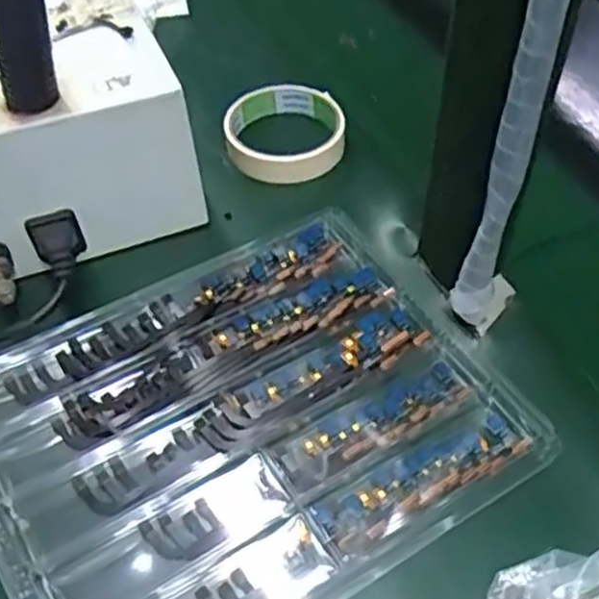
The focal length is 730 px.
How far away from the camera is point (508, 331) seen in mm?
442

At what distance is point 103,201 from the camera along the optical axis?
46.6cm

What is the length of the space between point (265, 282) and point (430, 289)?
104mm

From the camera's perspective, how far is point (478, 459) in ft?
1.258

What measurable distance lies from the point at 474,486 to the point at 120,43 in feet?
1.088

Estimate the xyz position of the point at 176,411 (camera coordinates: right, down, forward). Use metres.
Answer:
(-0.067, 0.063, 0.399)

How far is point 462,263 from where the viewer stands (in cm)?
42.0

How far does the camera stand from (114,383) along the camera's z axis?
41.4 centimetres

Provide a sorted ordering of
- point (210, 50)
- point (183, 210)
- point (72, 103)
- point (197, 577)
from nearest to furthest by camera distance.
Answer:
point (197, 577)
point (72, 103)
point (183, 210)
point (210, 50)

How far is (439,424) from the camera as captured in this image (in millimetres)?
397

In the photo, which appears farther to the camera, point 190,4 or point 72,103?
point 190,4

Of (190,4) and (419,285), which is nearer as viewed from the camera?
(419,285)

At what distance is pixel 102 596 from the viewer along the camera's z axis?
34.3cm

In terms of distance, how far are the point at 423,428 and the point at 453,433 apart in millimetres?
17

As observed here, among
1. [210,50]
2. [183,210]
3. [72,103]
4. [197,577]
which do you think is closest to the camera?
[197,577]

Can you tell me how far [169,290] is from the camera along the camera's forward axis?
0.456 metres

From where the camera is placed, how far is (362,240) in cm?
48.7

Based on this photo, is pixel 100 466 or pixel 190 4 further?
pixel 190 4

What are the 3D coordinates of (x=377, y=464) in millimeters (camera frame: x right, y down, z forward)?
(42, 89, 379)

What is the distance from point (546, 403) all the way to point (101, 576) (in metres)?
0.258

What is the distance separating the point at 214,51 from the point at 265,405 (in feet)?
1.334

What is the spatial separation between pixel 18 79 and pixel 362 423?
0.263 meters

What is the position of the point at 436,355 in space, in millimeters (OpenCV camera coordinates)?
(82, 34, 427)
